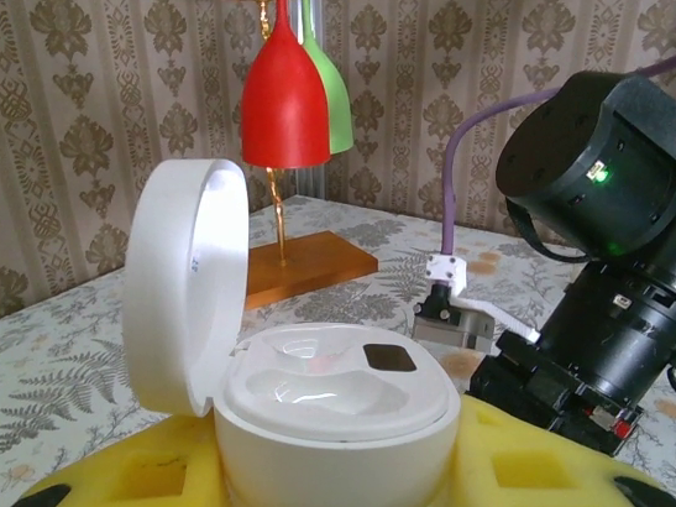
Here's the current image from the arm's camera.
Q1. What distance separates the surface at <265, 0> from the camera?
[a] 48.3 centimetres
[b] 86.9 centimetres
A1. [a] 48.3 centimetres

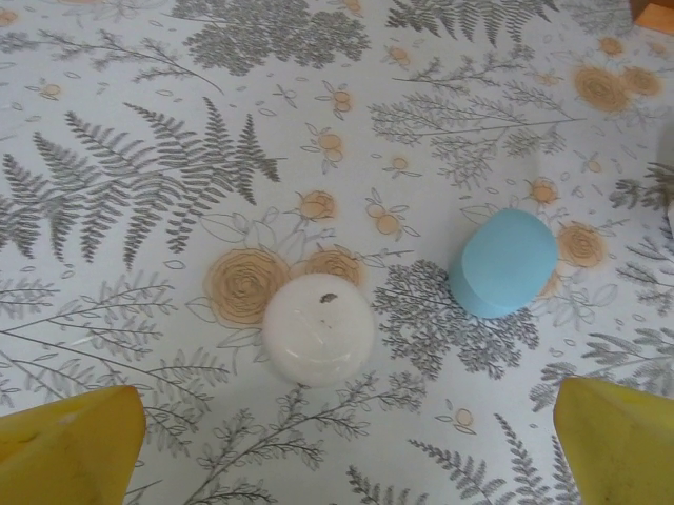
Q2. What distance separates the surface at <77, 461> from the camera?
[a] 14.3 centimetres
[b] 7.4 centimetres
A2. [b] 7.4 centimetres

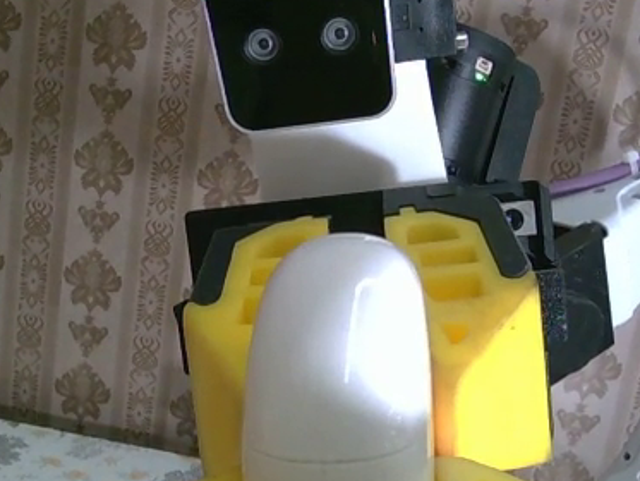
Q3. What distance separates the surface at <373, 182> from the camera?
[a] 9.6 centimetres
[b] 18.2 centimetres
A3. [b] 18.2 centimetres

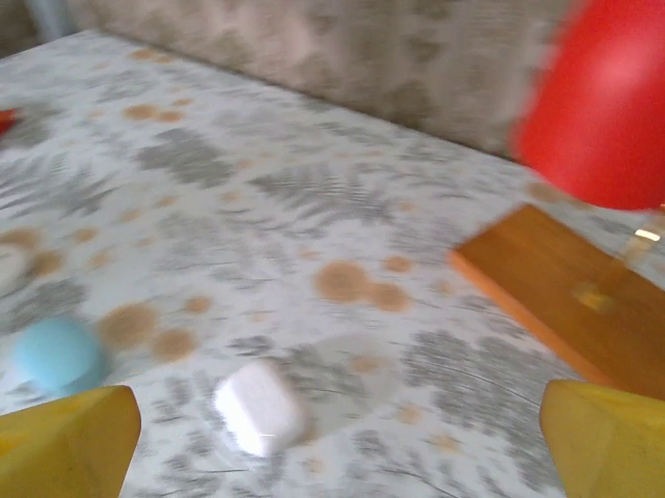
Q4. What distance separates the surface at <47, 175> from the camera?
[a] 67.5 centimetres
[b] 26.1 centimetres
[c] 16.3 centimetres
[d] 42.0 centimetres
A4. [d] 42.0 centimetres

